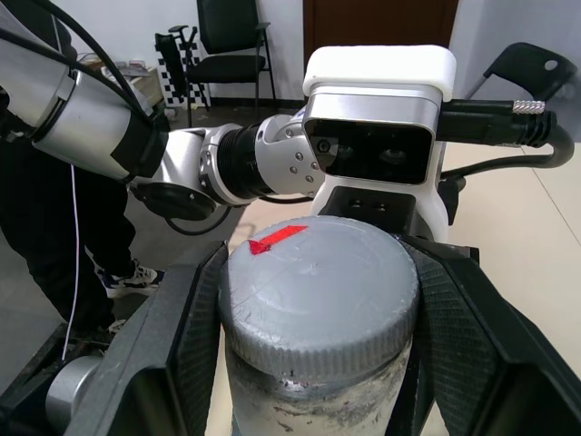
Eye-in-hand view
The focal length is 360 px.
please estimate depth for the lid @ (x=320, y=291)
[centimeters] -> 7.9
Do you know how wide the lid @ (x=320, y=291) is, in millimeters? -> 43
